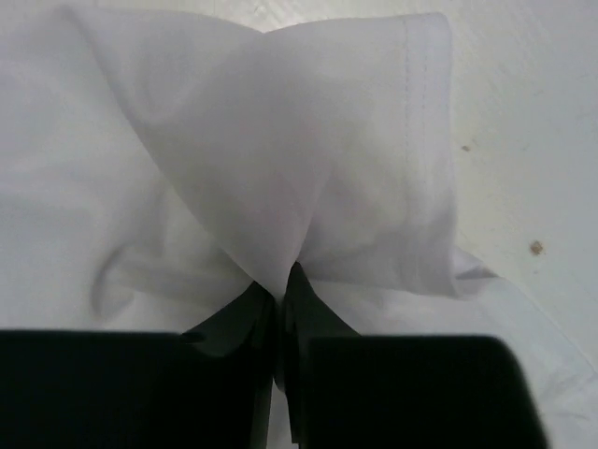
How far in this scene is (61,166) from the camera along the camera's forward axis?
138mm

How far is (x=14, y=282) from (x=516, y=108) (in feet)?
0.688

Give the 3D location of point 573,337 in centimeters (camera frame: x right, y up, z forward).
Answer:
(12.7, -5.0, 16.8)

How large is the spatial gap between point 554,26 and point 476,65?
30mm

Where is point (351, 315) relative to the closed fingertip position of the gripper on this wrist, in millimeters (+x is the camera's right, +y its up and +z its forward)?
(28, -19, 4)

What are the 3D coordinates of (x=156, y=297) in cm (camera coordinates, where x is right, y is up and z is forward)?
(-5.9, -2.8, 15.0)

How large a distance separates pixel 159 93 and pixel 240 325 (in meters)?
0.095

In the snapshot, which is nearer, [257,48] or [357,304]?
[257,48]

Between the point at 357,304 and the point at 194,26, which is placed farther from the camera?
the point at 357,304

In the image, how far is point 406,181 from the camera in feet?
0.466

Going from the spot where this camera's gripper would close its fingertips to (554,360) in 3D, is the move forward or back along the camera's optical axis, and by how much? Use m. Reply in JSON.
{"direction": "forward", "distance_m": 0.020}

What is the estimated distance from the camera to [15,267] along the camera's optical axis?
14.4 centimetres

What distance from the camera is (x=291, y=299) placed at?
3.99 inches

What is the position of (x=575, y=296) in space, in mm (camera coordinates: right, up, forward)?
(124, -30, 162)

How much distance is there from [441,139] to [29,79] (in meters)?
0.154

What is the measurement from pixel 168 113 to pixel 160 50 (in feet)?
0.071

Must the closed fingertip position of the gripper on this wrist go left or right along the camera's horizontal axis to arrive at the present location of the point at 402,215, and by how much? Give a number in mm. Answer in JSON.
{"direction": "right", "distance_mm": 47}

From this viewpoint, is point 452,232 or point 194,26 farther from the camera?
point 452,232

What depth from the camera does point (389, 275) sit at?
0.495 ft

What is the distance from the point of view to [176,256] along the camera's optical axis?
144 millimetres

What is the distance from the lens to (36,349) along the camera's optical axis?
3.3 centimetres

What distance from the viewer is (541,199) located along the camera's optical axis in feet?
0.493

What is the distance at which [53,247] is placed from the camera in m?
0.143

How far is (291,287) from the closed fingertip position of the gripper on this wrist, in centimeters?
3.8

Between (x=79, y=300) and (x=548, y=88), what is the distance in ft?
0.663
